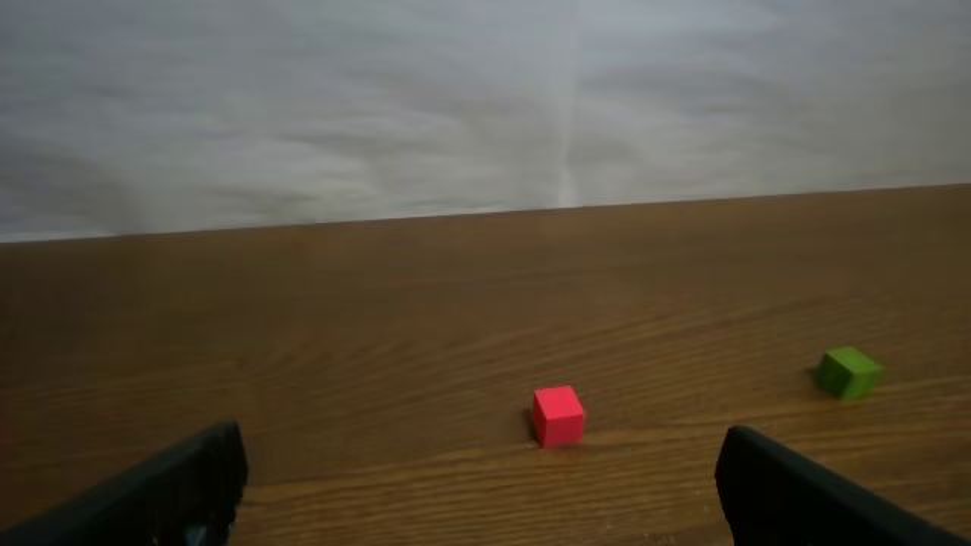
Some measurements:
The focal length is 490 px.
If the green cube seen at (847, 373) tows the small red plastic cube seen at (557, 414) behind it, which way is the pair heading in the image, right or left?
Right
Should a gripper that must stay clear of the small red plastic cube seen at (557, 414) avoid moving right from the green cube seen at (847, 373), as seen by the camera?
No
